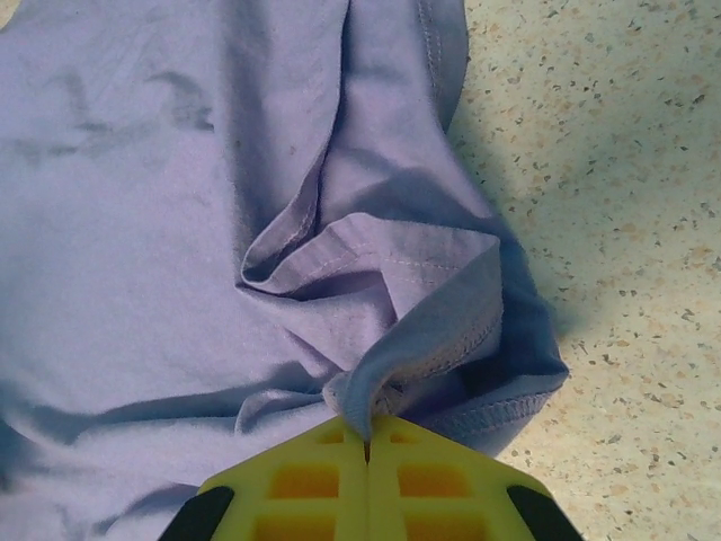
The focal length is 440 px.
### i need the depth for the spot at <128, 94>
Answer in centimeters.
around 29.1 cm

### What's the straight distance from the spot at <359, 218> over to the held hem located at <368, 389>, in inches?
around 4.3 in

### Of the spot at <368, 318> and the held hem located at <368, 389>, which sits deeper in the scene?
the spot at <368, 318>

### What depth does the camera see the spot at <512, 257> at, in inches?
around 6.4 in

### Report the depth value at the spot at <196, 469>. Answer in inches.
around 9.4 in

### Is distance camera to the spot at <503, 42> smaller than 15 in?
yes

